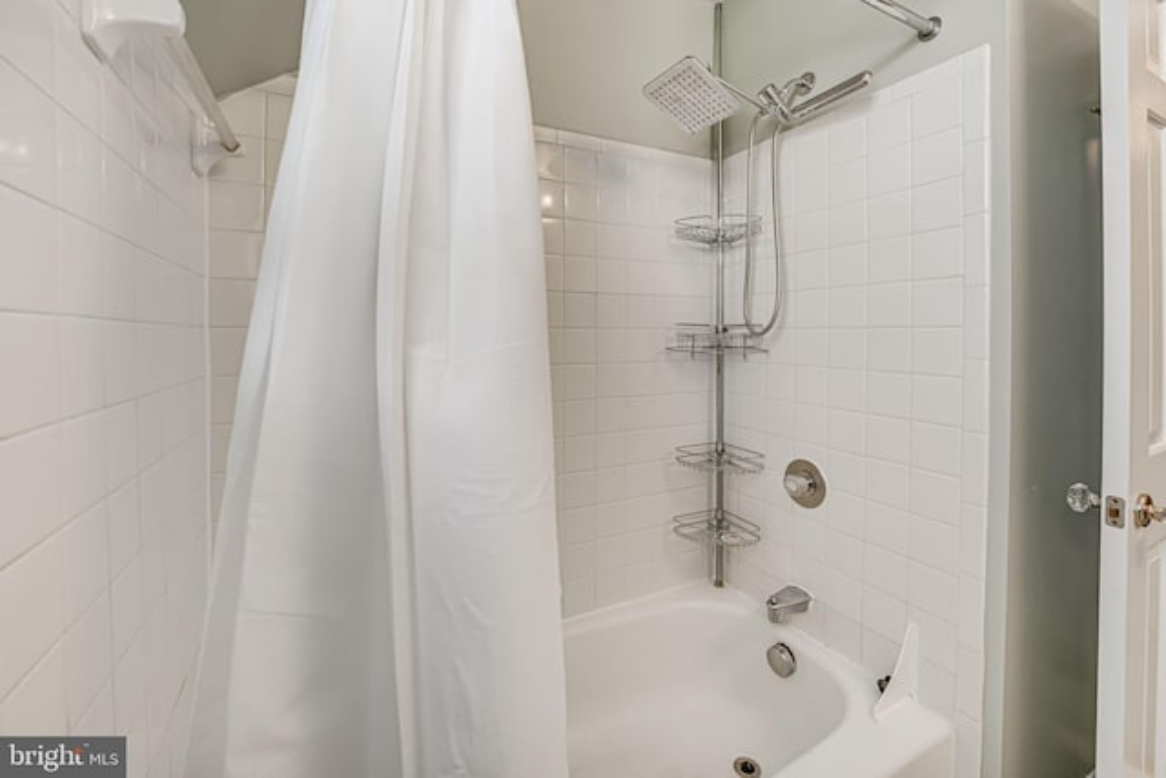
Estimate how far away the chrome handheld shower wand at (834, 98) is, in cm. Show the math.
Edge pixels: (787, 119), (872, 77)
Physical span ≈ 23.4 cm
Apparent span = sqrt((872 - 787)^2 + (119 - 77)^2) = 95 px
Focal length ≈ 530 px
Distance = focal length * physical span / apparent span = 530 * 23.4 / 95 = 130.5 cm
